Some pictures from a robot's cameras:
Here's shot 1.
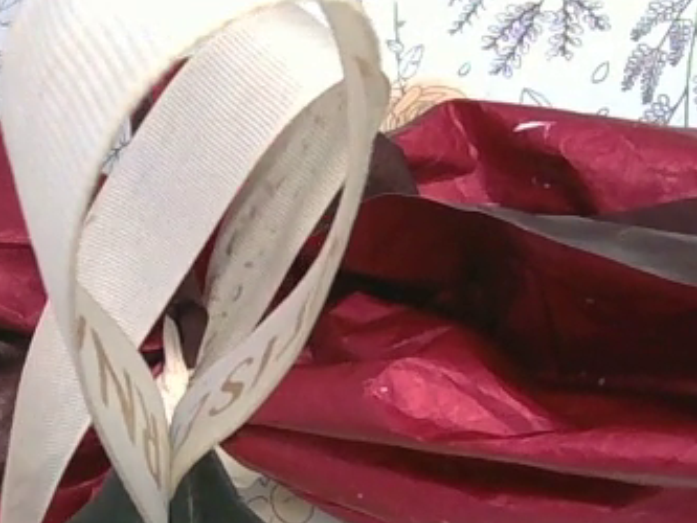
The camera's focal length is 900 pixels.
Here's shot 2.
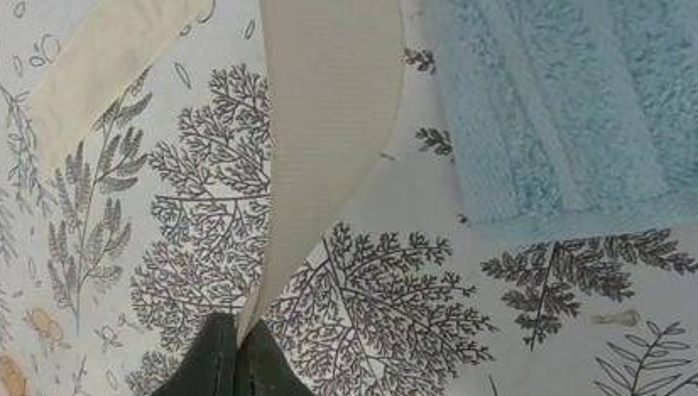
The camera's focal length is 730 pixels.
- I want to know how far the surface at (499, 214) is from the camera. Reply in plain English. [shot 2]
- That's 6.2 inches.
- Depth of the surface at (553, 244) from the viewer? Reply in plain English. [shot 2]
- Its depth is about 6.3 inches.
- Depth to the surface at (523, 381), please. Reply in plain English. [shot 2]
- The camera is 6.8 inches from the surface at (523, 381).
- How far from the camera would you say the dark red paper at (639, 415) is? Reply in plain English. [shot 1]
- 6.3 inches.
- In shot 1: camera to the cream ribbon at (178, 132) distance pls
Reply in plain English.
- I'd estimate 6.1 inches.
